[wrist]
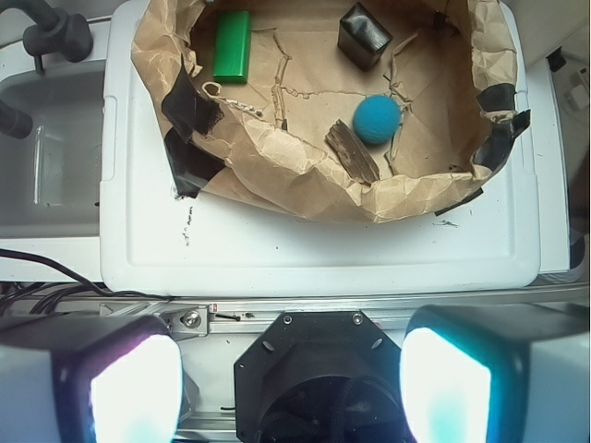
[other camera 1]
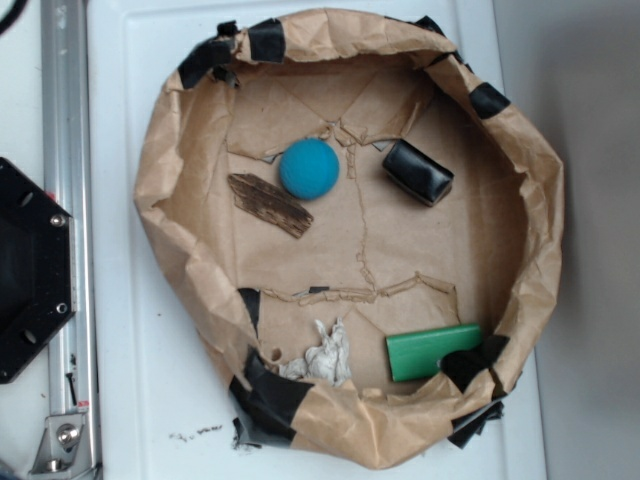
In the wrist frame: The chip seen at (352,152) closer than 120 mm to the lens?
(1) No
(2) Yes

1

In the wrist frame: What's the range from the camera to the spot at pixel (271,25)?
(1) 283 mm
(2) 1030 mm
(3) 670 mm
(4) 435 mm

1

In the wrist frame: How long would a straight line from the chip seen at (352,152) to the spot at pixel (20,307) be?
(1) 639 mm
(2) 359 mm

2

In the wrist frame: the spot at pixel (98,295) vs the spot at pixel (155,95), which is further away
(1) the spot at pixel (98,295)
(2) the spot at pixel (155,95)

1

